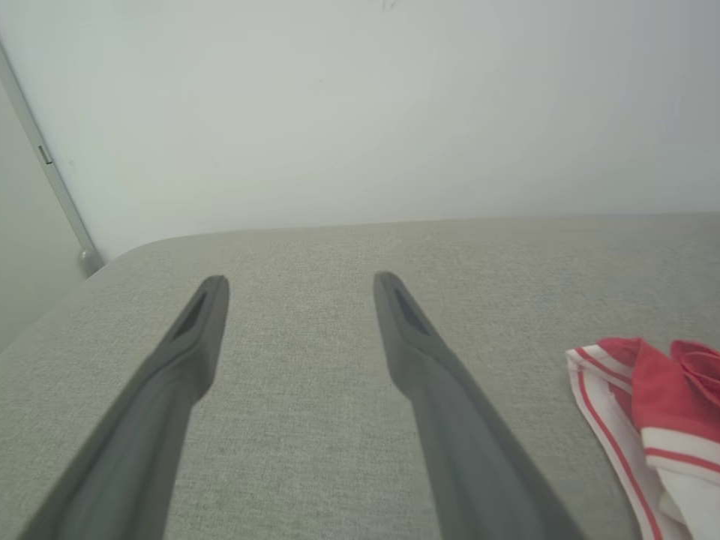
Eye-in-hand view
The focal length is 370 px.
which is deeper point (178, 95) or point (24, 343)
Reply in plain English. Point (178, 95) is further away.
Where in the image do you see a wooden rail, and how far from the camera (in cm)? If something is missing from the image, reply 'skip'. skip
Estimate depth: the garment. Answer in cm. Reply in plain English. If something is missing from the image, reply 'skip'. It's about 19.1 centimeters away.
